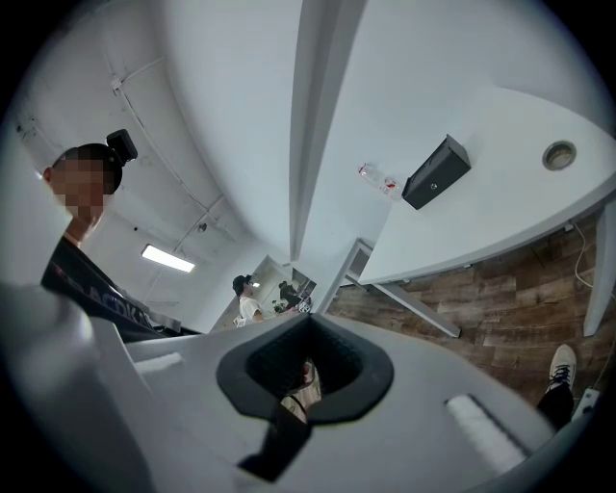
relative depth pixel (x=308, y=234) wrt pixel (x=417, y=304) (centimeters): 147
depth at pixel (x=353, y=311) (centimeters): 207
pixel (x=184, y=269) to pixel (x=353, y=311) straight line (centimeters): 312
estimated depth of pixel (x=283, y=239) (centimeters): 239
more remote of pixel (x=184, y=269) and pixel (x=293, y=226): pixel (x=184, y=269)
pixel (x=232, y=273) depth (centimeters): 347
